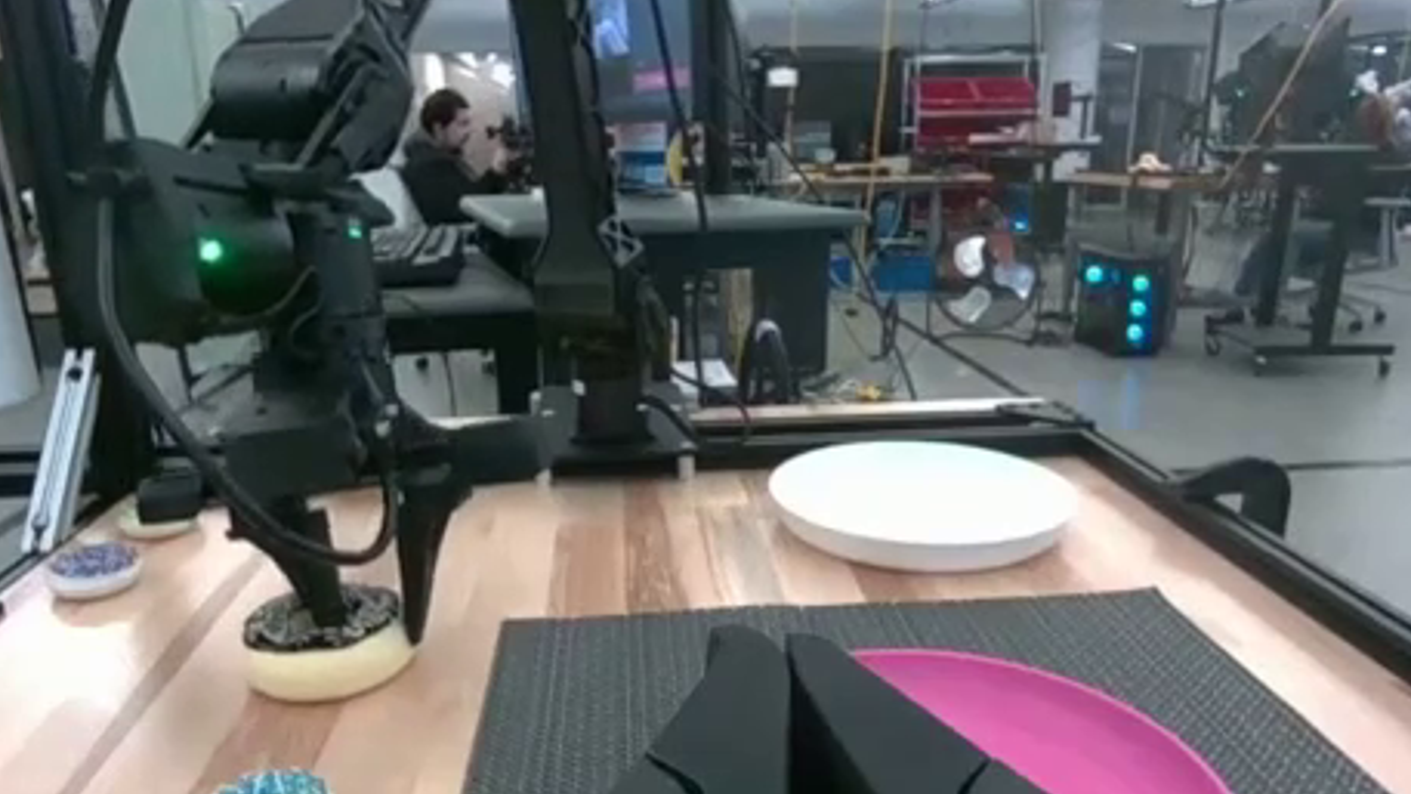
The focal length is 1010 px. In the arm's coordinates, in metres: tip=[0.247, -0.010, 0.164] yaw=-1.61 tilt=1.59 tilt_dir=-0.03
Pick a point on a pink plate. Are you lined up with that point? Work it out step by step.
Pink plate: pixel (1063, 733)
Going straight down, the gripper lands: below the picture
Error right in the picture ≈ 0.143 m
Error up in the picture ≈ 0.250 m
Picture right, in the arm's axes = (cos(yaw), sin(yaw)) = (cos(-1.61), sin(-1.61)) = (-0.039, -0.999)
Picture up, in the arm's axes = (-sin(yaw), cos(yaw)) = (0.999, -0.039)
Move = error right × picture right + error up × picture up = 0.143 × (-0.039, -0.999) + 0.250 × (0.999, -0.039) = (0.244, -0.153) m
Target = tip + move = (0.247, -0.010) + (0.244, -0.153) = (0.491, -0.163) m
Length of the move = √(0.244² + (-0.153)²) = 0.288 m
Lined up (within 0.02 m)? 0.288 ≥ 0.02, so no
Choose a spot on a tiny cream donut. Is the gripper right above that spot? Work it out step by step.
Tiny cream donut: pixel (334, 662)
Going straight down, the gripper lands: below the picture
Error right in the picture ≈ -0.165 m
Error up in the picture ≈ 0.304 m
Picture right, in the arm's axes = (cos(yaw), sin(yaw)) = (cos(-1.61), sin(-1.61)) = (-0.039, -0.999)
Picture up, in the arm's axes = (-sin(yaw), cos(yaw)) = (0.999, -0.039)
Move = error right × picture right + error up × picture up = -0.165 × (-0.039, -0.999) + 0.304 × (0.999, -0.039) = (0.310, 0.153) m
Target = tip + move = (0.247, -0.010) + (0.310, 0.153) = (0.557, 0.143) m
Length of the move = √(0.310² + 0.153²) = 0.346 m
Lined up (within 0.02 m)? 0.346 ≥ 0.02, so no
